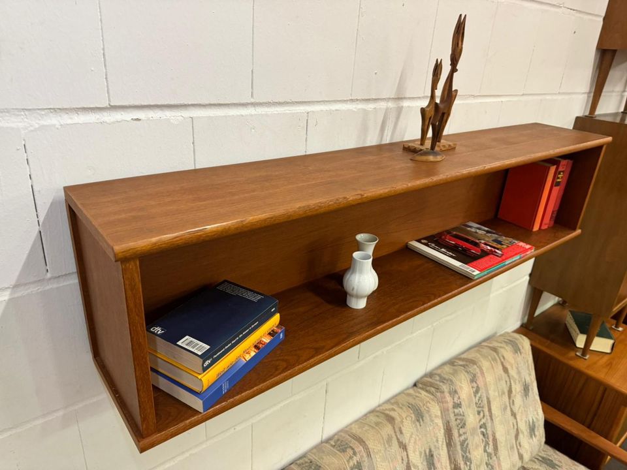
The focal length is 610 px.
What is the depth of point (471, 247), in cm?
138.9
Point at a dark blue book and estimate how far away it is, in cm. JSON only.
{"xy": [223, 379], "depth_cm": 90.3}
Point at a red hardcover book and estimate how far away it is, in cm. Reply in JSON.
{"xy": [554, 190], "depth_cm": 153.5}
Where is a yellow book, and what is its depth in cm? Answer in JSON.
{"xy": [215, 369], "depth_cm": 88.2}
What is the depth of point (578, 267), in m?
1.957
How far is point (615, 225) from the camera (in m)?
1.811
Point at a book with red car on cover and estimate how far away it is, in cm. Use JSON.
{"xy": [471, 249], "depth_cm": 138.0}
